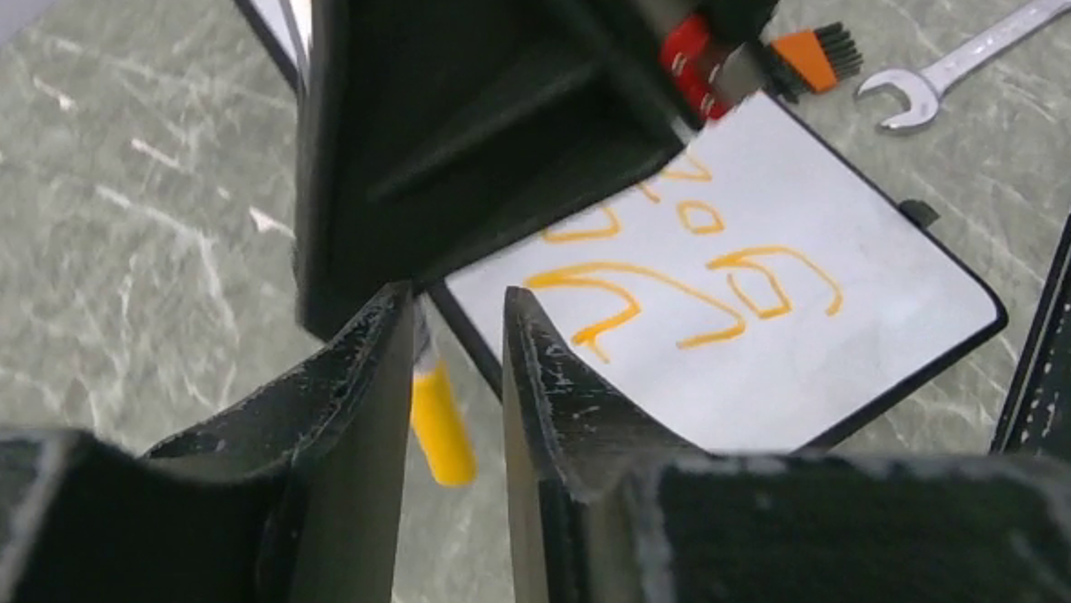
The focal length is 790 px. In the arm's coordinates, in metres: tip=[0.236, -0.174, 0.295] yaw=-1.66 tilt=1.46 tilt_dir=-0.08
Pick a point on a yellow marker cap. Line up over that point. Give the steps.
Yellow marker cap: pixel (438, 418)
Going straight down, the gripper lands at: (534, 559)
Offset right in the image ~ -0.012 m
Offset up in the image ~ -0.006 m (measured in the arm's xy plane; from this camera angle, the point appears above the landing spot)
Image right, in the arm's axes = (cos(yaw), sin(yaw)) = (cos(-1.66), sin(-1.66)) = (-0.089, -0.996)
Image up, in the arm's axes = (-sin(yaw), cos(yaw)) = (0.996, -0.089)
Move = offset right * image right + offset up * image up = -0.012 * (-0.089, -0.996) + (-0.006) * (0.996, -0.089) = (-0.005, 0.012) m
New position = tip + move = (0.236, -0.174) + (-0.005, 0.012) = (0.231, -0.162) m
Distance to move = sqrt((-0.005)**2 + 0.012**2) = 0.013 m
Lined up before the move (within 0.02 m)? 0.013 < 0.02, so yes
